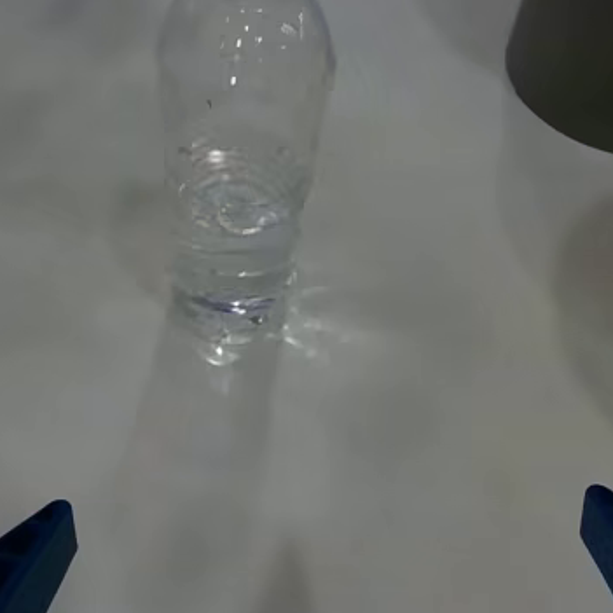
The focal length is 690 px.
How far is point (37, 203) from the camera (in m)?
0.381
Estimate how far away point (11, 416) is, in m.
0.316
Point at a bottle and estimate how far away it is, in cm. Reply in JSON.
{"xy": [245, 67], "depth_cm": 21.5}
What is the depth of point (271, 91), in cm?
22.5
